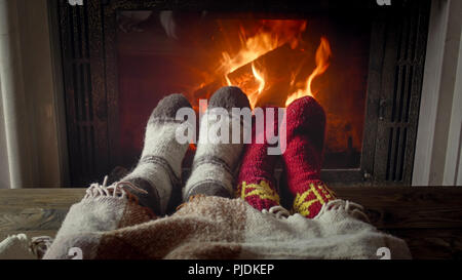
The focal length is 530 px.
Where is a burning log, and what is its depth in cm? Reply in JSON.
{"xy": [264, 76], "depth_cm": 144.8}
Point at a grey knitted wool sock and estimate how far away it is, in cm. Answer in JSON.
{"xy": [160, 156], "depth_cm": 107.8}
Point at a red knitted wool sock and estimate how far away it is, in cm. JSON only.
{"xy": [305, 156], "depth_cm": 109.7}
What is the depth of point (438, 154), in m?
1.373
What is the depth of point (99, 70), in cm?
137.0
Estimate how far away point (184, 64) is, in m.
1.424
